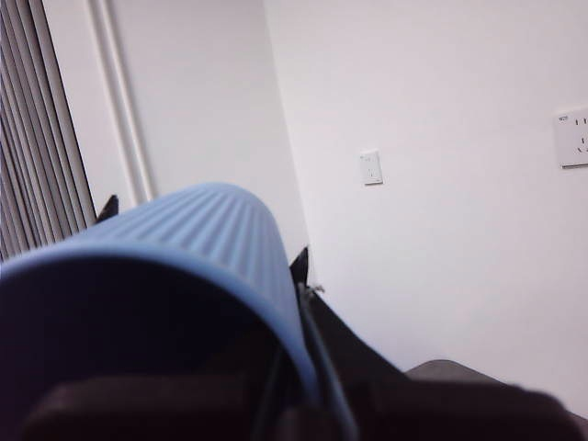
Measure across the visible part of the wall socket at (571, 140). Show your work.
Actual size ≈ 8.4 cm
Edges: (571, 111), (571, 166)
Apparent size = 166 - 111 = 55 px
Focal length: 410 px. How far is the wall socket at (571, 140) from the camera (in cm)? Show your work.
Depth = focal length × actual size / apparent size = 410 × 8.4 / 55 = 62.6 cm
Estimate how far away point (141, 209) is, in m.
0.130
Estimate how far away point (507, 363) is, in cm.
85.1
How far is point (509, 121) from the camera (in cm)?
72.2
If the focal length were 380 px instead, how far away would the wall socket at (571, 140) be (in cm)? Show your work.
Depth = focal length × actual size / apparent size = 380 × 8.4 / 55 = 58.0 cm
